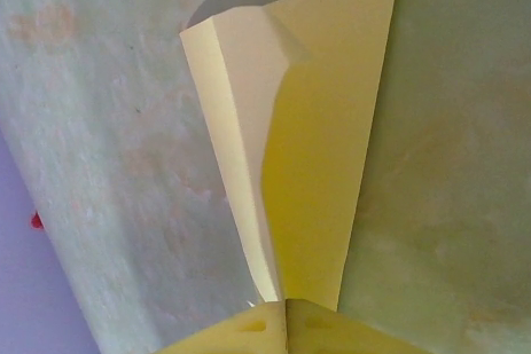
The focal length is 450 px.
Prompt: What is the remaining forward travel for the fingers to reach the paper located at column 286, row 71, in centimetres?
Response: 1.9cm

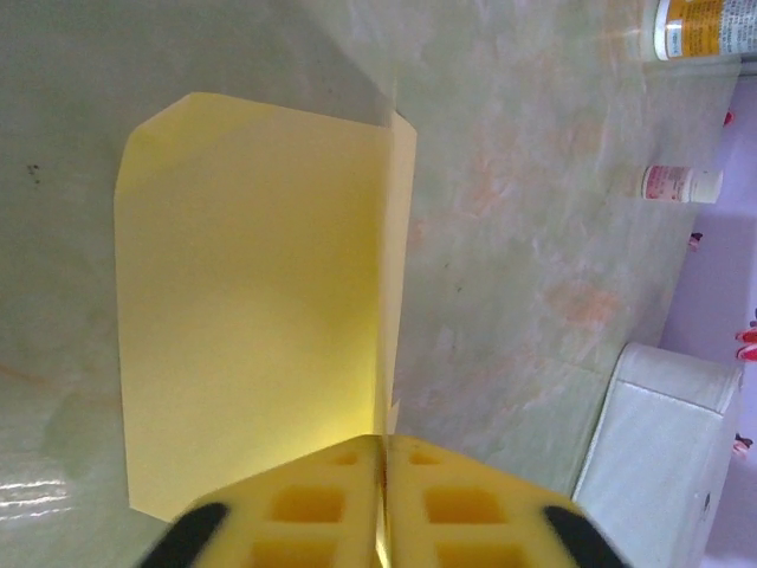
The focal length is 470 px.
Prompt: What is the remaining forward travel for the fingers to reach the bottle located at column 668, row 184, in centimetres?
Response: 29.7cm

